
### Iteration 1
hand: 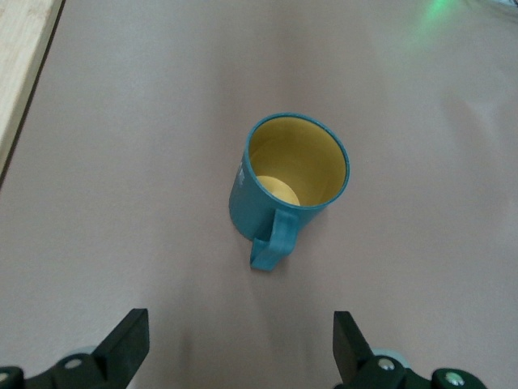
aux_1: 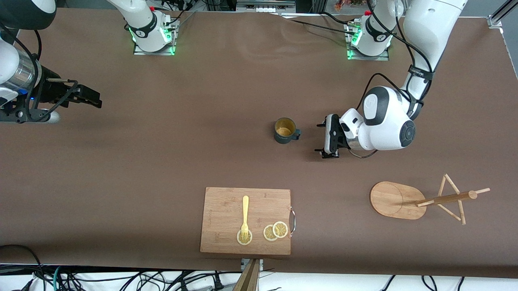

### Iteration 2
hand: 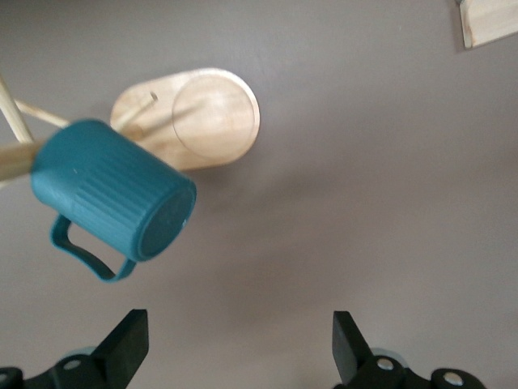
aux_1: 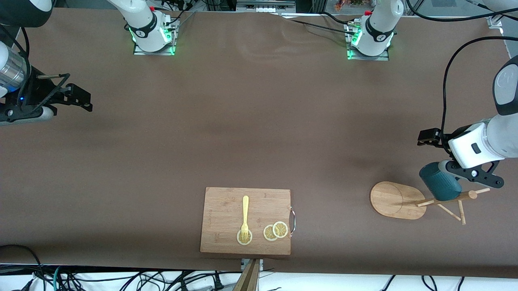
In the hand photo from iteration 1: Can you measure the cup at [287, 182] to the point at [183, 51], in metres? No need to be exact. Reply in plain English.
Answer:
The direct distance between the cup at [287, 182] and the point at [183, 51] works out to 0.21 metres.
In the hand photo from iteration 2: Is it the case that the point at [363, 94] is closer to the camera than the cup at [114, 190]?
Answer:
nope
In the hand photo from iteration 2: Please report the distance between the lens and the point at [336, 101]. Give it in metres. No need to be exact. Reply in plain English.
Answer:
The point at [336, 101] has a depth from the camera of 0.47 metres.
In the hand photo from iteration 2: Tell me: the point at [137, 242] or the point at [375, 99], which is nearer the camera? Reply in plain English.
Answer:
Between the point at [375, 99] and the point at [137, 242], the nearer to the camera turns out to be the point at [137, 242].
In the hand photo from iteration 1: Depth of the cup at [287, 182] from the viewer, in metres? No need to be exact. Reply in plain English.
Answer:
The image puts the cup at [287, 182] at a depth of 0.32 metres.
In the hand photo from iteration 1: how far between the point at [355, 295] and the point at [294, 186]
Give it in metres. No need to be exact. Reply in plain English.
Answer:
The 3D distance between the point at [355, 295] and the point at [294, 186] comes to 0.12 metres.
